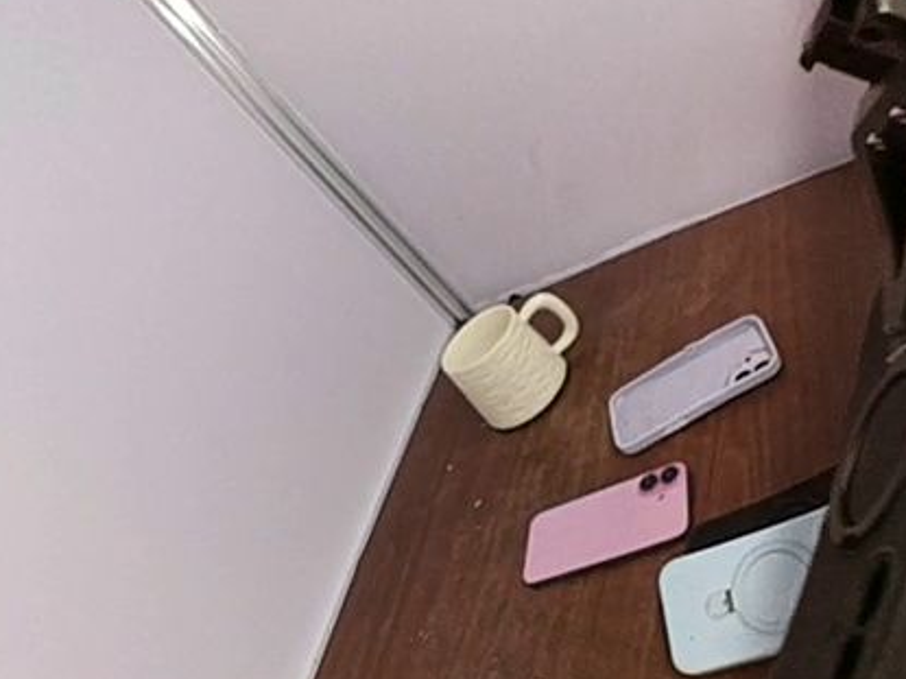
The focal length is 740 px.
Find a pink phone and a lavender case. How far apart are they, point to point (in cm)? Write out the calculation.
Pink phone: pixel (605, 522), depth ≈ 55.6 cm
Lavender case: pixel (695, 385), depth ≈ 59.8 cm
Difference across the image ≈ 13.1 cm
Depth difference = 59.8 − 55.6 = 4.2 cm
Total distance = √(difference across the image² + depth difference²) = √(13.1² + 4.2²) = 13.8 cm
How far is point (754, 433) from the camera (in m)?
0.53
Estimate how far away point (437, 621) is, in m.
0.61
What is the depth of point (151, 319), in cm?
66.4
